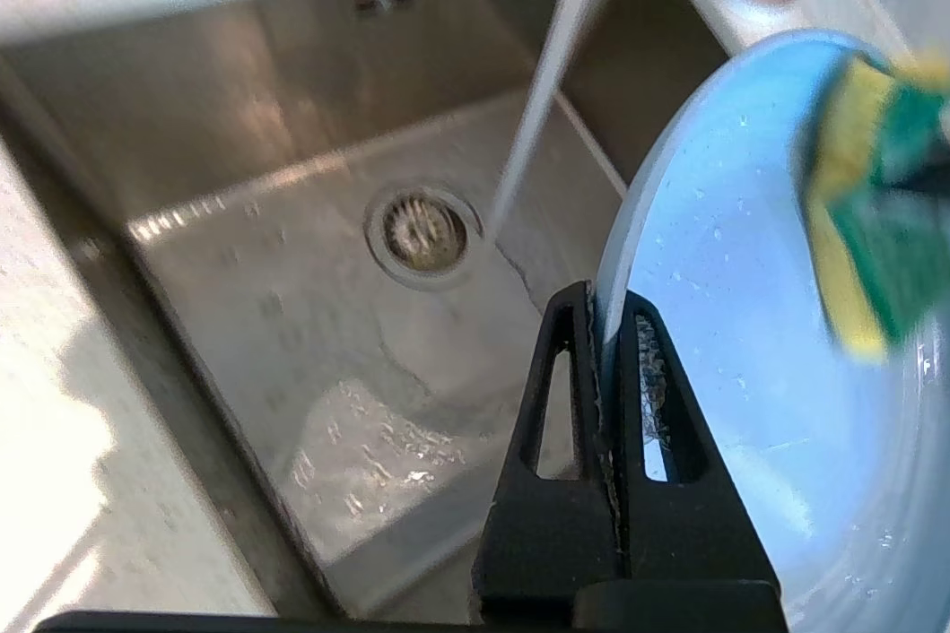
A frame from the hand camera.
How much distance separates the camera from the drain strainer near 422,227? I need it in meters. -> 0.562 meters from the camera.
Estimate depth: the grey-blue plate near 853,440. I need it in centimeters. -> Close to 19.6 centimeters.
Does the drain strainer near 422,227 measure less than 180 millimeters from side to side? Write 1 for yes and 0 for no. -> 1
